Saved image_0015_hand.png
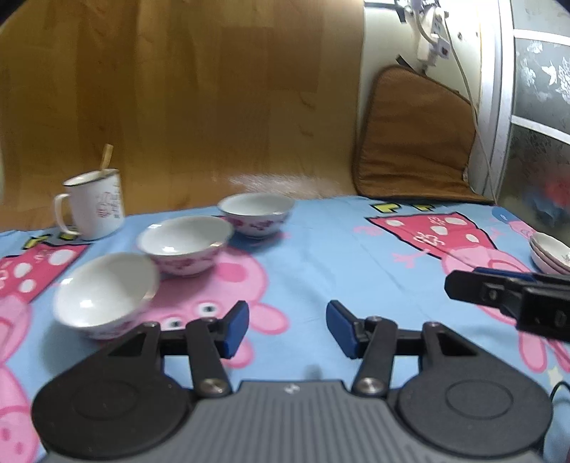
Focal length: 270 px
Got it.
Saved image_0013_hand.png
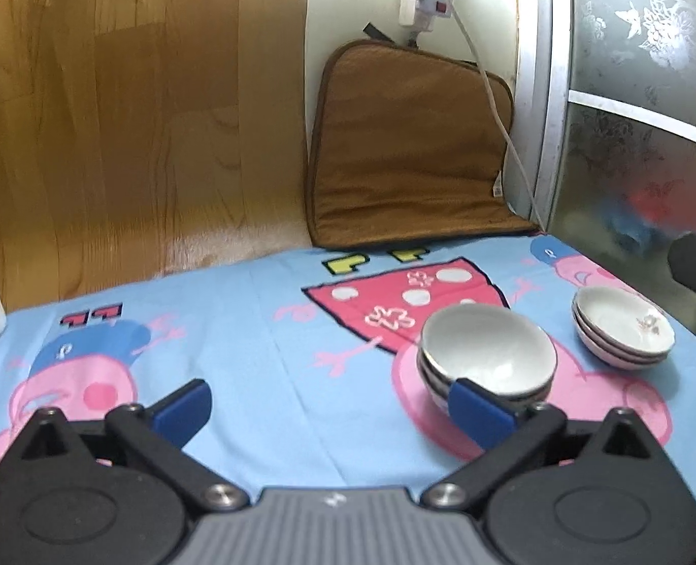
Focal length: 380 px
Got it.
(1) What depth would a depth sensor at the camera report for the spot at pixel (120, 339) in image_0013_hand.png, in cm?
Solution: 30.4 cm or so.
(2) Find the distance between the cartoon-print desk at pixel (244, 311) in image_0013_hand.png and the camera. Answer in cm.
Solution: Looks like 35.4 cm.
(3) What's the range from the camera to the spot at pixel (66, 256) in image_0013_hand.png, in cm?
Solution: It's roughly 39.2 cm from the lens.
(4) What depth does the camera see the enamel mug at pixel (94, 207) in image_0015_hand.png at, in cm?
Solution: The depth is 28.3 cm.
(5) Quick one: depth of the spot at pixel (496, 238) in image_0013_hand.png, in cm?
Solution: Looks like 51.7 cm.
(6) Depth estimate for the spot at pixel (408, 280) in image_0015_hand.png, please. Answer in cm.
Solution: The spot at pixel (408, 280) in image_0015_hand.png sits about 24.9 cm away.
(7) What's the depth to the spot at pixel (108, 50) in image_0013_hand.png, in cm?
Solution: 31.6 cm.
